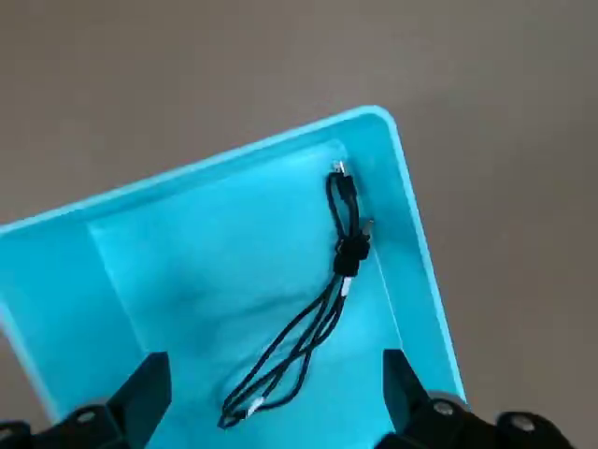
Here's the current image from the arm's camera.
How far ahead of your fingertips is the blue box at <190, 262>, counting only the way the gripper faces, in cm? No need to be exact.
The blue box at <190, 262> is 16cm ahead.
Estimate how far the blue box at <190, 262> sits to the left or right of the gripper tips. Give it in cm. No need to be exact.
Looks like 9cm left.
